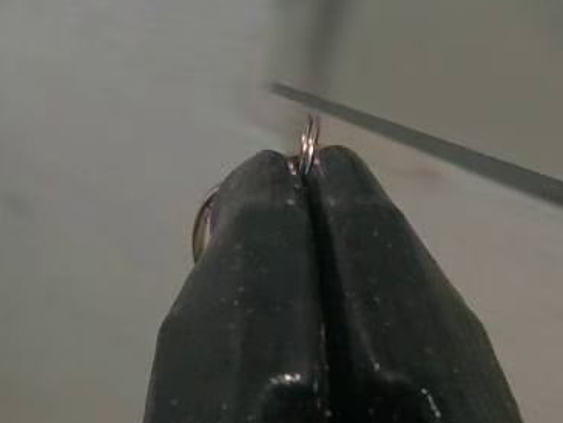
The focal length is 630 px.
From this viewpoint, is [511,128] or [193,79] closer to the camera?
[511,128]

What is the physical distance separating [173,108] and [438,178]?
0.153m

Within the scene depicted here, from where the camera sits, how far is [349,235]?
7.3cm

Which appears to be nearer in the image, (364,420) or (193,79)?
(364,420)

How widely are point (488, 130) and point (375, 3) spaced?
0.234 ft

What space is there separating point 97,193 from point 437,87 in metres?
0.237

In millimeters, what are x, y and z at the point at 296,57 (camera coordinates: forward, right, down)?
(294, 7, -73)

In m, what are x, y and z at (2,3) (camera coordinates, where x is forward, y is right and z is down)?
(0.396, -0.187, -0.138)

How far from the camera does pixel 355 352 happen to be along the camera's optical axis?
0.063 metres

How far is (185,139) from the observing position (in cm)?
35.0

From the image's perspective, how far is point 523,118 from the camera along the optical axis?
0.250m

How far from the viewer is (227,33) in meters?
0.311

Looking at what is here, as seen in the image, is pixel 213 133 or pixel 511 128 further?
pixel 213 133

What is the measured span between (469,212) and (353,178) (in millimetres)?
205

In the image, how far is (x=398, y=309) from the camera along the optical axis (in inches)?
2.57

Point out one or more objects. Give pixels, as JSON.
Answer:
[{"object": "thin metal key ring", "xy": [307, 142]}]

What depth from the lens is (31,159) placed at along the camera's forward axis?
1.417 feet

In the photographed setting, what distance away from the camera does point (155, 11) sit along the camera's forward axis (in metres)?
0.332
